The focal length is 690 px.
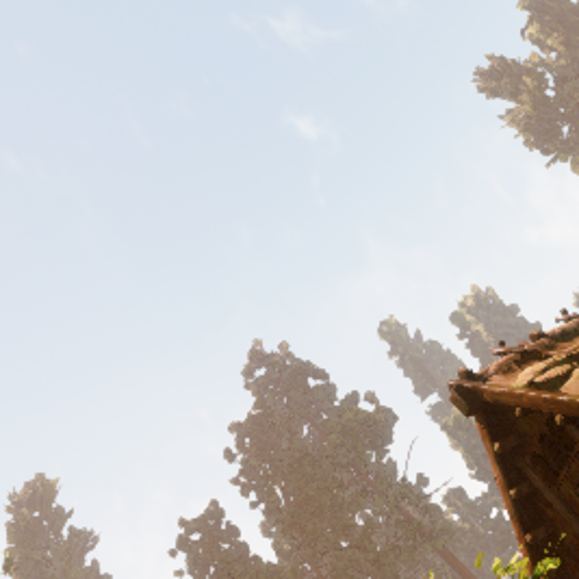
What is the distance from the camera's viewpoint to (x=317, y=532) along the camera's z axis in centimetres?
6832

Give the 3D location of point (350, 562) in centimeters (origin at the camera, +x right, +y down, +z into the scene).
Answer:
(637, 2652, 6878)

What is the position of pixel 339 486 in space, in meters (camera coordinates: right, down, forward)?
(5.46, 19.69, 70.63)

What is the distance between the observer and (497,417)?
47.0ft

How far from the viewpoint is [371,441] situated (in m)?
76.5

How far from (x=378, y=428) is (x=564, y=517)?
65.3 m

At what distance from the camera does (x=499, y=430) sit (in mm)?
14278

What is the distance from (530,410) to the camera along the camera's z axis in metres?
12.7

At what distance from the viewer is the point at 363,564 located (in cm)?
7444

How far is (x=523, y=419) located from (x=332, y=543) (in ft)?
189

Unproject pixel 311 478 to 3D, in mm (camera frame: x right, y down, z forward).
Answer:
(2627, 18748, 70607)

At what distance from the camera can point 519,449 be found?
14.1 meters

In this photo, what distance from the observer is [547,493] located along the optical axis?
1354 centimetres

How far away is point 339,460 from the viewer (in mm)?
76308
